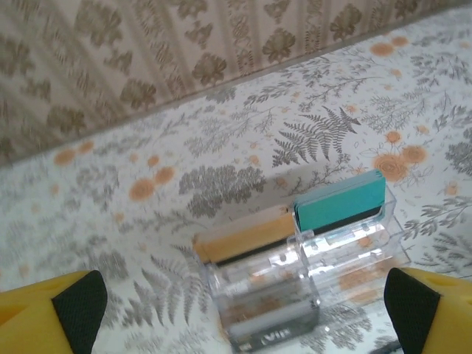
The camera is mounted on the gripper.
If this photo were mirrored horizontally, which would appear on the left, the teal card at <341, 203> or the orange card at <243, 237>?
The teal card.
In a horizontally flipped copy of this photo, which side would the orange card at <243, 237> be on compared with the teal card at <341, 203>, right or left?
Right.
